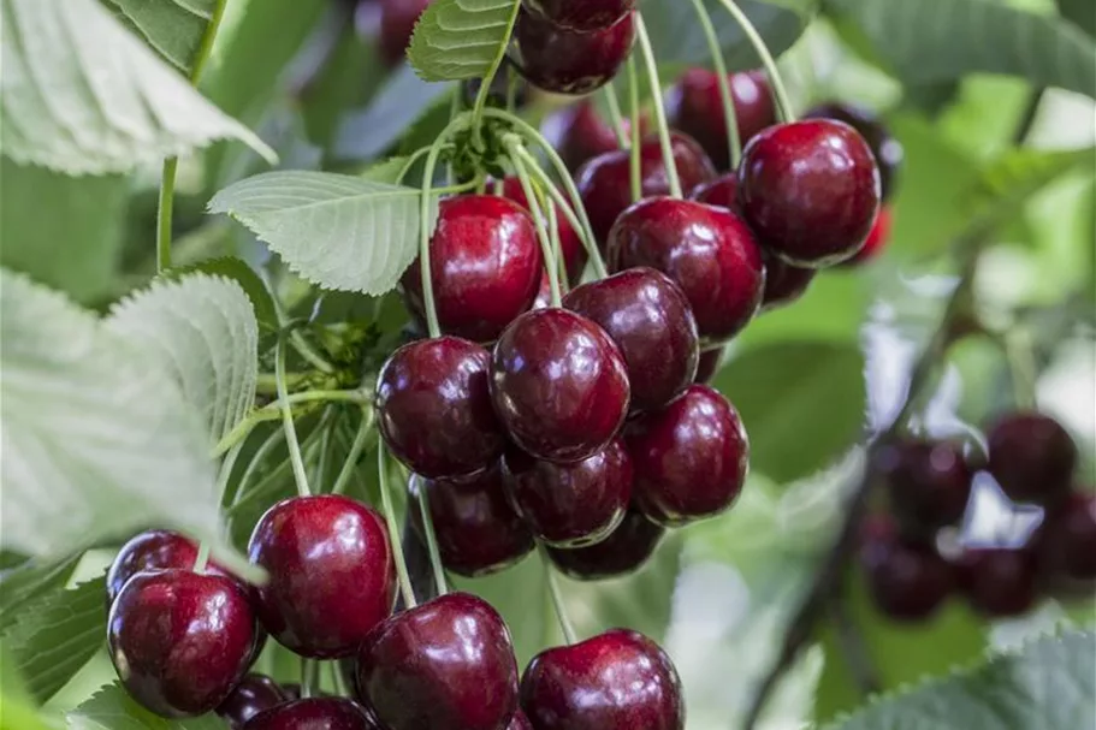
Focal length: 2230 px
Operator: Work out how far the spot at pixel (610, 413) is from the camera's viewpoint. Measure in cm.
Robot: ~34.2 cm
Operator: What's the range from the camera to the green leaf at (330, 225)? Measure in cm.
Robot: ~36.4 cm
Operator: Given the dark red cherry at (323, 574) and the cherry stem at (659, 107), return the one closer to the camera.
Robot: the dark red cherry
Operator: distance from the green leaf at (330, 225) to the cherry stem at (659, 107)? Measure in cm.
Robot: ~6.5 cm
Operator: The spot at pixel (584, 374) — depth? Measure in cm.
Robot: ~33.7 cm
Operator: the depth at the spot at pixel (527, 487)? Measure in cm.
Robot: ~35.5 cm
Operator: What's the length of the vector from the dark red cherry at (323, 574) to the spot at pixel (610, 413)? Measure in cm.
Robot: ~5.0 cm
